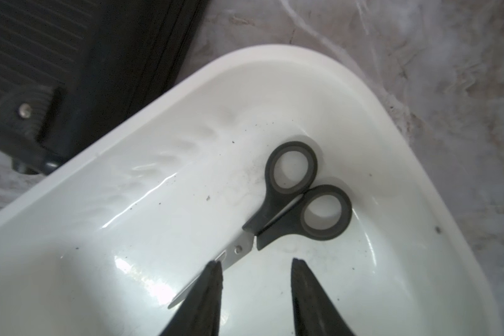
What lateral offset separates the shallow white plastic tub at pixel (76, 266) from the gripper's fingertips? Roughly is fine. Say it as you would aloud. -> Left by fourteen centimetres
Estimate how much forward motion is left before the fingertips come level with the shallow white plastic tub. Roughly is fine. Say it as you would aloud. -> Four centimetres
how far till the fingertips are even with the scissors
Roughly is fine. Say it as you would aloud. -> Four centimetres
